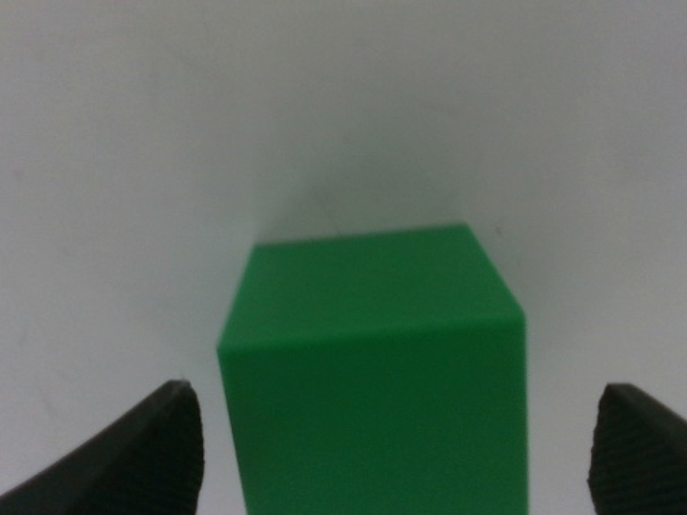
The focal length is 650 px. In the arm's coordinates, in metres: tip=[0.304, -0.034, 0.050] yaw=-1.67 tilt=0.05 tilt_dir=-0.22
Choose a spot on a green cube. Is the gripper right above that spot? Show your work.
Green cube: at (372, 374)
Spot straight below the gripper: (400, 429)
Error right in the image ~ -0.005 m
Error up in the image ~ 0.018 m
Image right, in the arm's axes = (cos(yaw), sin(yaw)) = (cos(-1.67), sin(-1.67)) = (-0.099, -0.995)
Image up, in the arm's axes = (-sin(yaw), cos(yaw)) = (0.995, -0.099)
Move = error right * image right + error up * image up = -0.005 * (-0.099, -0.995) + 0.018 * (0.995, -0.099) = (0.018, 0.003) m
Goal = tip + move = (0.304, -0.034) + (0.018, 0.003) = (0.322, -0.031) m
Distance to move = sqrt(0.018**2 + 0.003**2) = 0.018 m
Lined up (within 0.02 m)? 0.018 < 0.02, so yes
